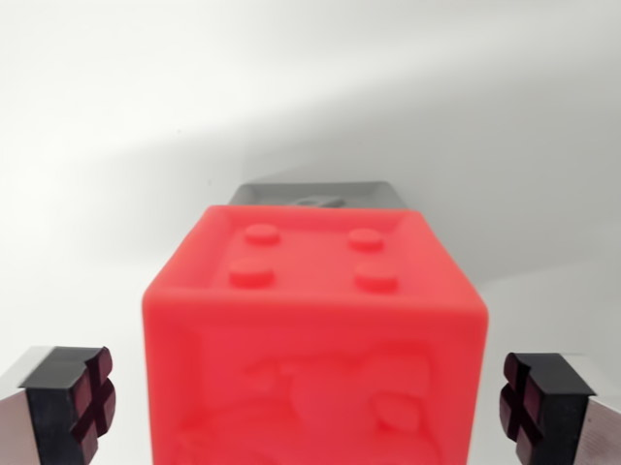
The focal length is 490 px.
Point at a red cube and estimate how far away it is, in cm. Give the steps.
Position in the image: (315, 334)
Edge pixels: (146, 335), (484, 335)
Span in pixels = 484 - 146 = 338 px
Real span: about 5.4 cm
Distance = focal length * real span / span in pixels = 490 * 5.4 / 338 = 7.8 cm
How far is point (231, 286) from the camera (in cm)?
8.6
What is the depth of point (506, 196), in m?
0.179
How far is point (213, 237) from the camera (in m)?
0.106
